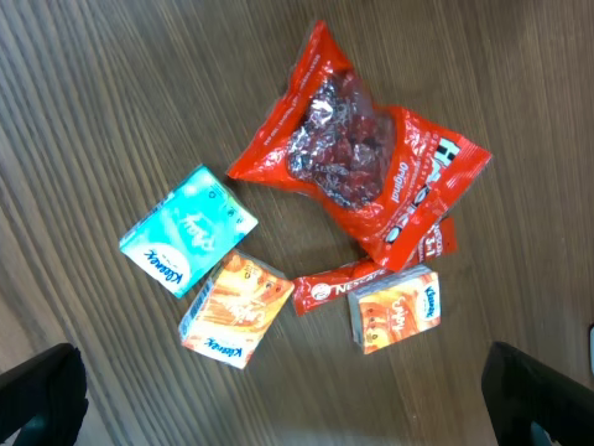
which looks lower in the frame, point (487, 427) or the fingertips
Point (487, 427).
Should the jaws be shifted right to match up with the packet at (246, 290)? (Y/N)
N.
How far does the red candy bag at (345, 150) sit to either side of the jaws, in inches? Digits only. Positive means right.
1.6
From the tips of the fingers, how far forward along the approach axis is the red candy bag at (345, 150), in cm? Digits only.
18.8
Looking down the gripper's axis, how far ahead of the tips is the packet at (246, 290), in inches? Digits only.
6.2
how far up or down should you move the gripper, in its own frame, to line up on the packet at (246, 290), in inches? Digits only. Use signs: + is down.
3.5
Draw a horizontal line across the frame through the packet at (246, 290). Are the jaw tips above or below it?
Below.
